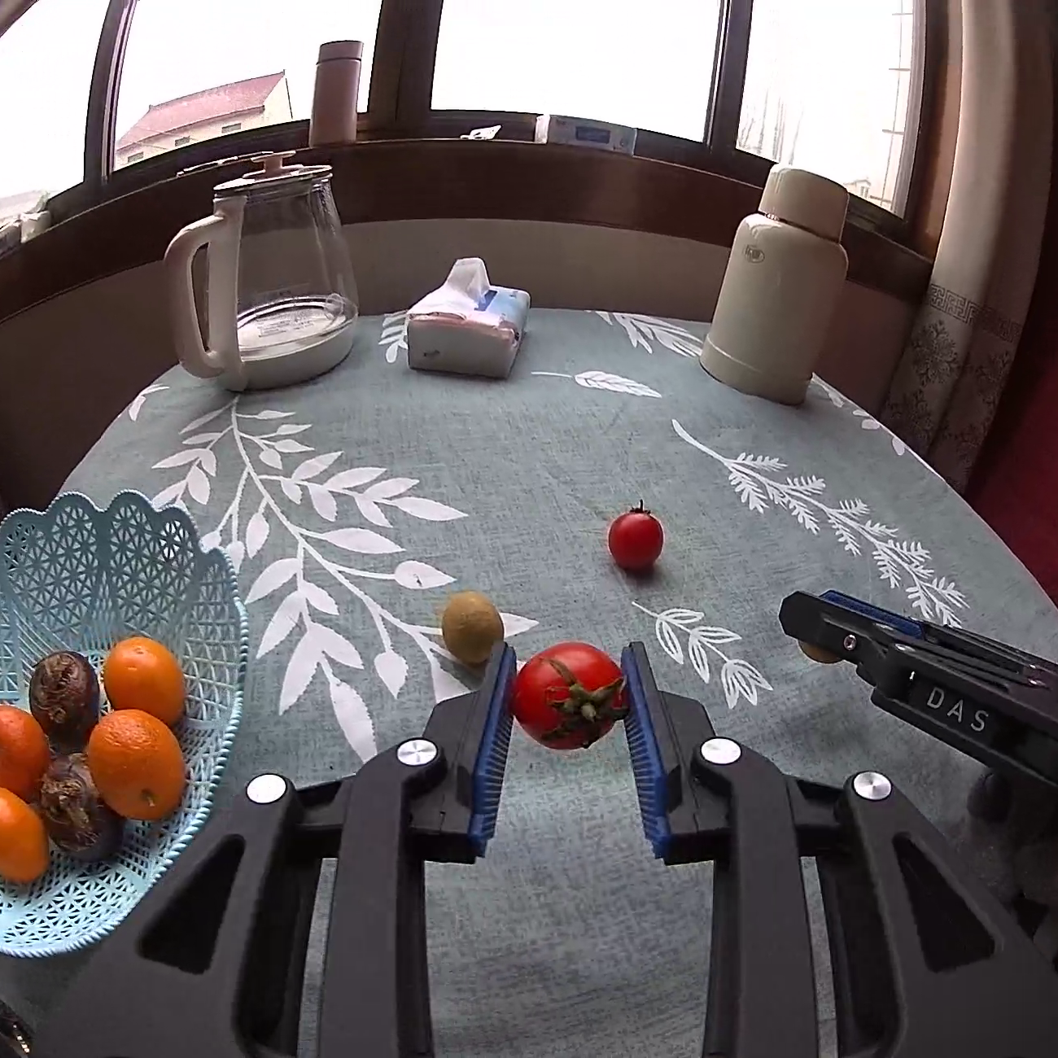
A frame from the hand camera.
### Compared to the small red tomato at (636, 538), is the tissue pack more to the left or to the right in this photo?
left

### Relative to the cream thermos, is the small red tomato at (636, 538) up or down in the image?
down

### Assess: is the small red tomato at (636, 538) too wide for a finger spread of 1.5 centimeters?
yes

### With respect to the small red tomato at (636, 538), does the tissue pack appear down or up in the frame?
up

### Along the camera's depth axis, is the tissue pack closer or farther than the small red tomato at (636, 538)?
farther

### Which way, left or right, should the tissue pack be dragged across the image to reach the cream thermos?
right

### If the gripper picked up the small red tomato at (636, 538), would it bring it closer to the camera or farther from the camera to place it at the cream thermos?
farther

